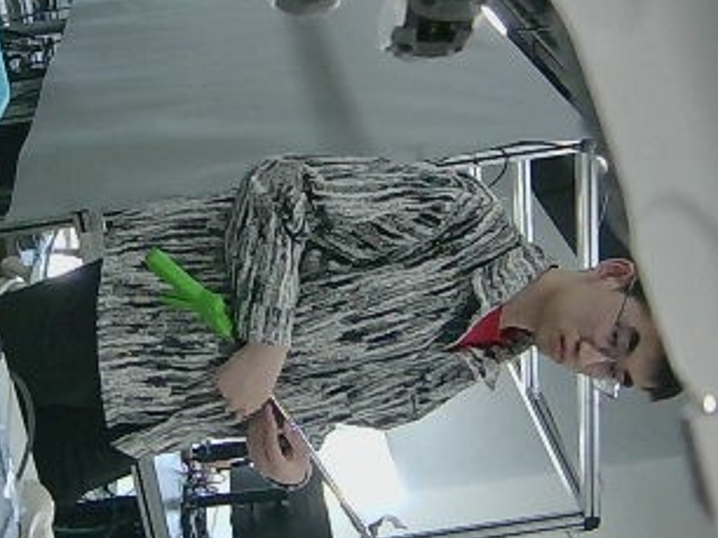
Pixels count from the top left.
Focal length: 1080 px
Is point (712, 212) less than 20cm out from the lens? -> Yes.
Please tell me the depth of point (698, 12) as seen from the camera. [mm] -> Approximately 110mm.
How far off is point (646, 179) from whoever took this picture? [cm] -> About 14.7cm from the camera.
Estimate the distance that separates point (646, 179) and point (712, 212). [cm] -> About 0.9cm apart.
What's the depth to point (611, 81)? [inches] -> About 5.6in from the camera.
